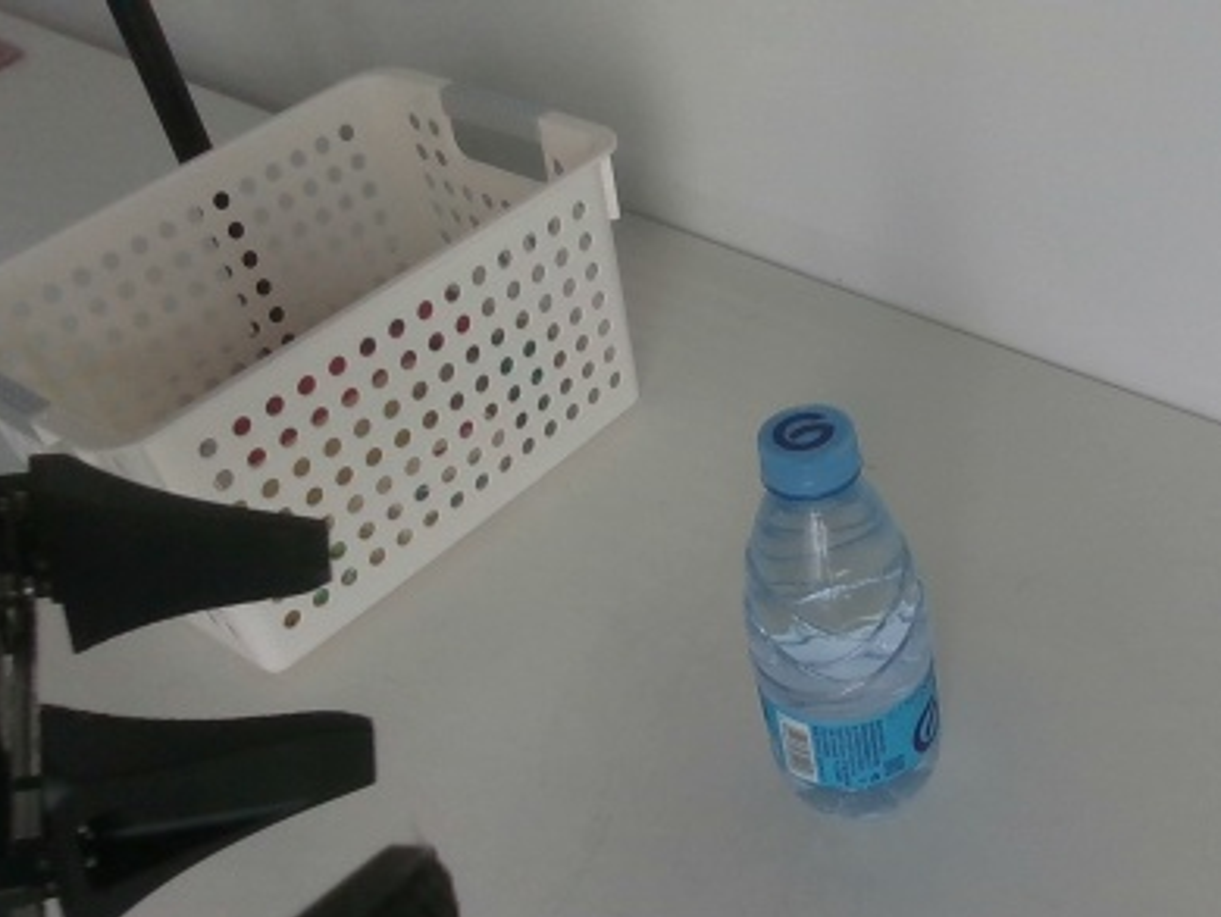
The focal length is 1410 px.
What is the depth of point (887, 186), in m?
0.725
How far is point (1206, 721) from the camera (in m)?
0.539
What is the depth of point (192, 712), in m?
0.607
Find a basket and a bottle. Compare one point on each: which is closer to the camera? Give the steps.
Basket: at (311, 339), depth ≈ 55.0 cm
Bottle: at (840, 643), depth ≈ 45.9 cm
Comparison: 45.9 < 55.0
Closer to the camera: bottle
